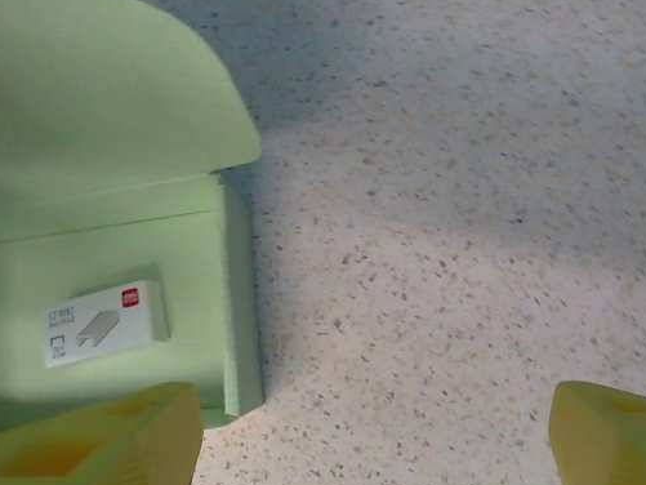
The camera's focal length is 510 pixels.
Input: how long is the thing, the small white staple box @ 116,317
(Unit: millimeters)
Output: 56 millimeters
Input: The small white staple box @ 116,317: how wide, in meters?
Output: 0.029 meters
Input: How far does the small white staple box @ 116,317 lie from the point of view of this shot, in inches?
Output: 9.5 inches
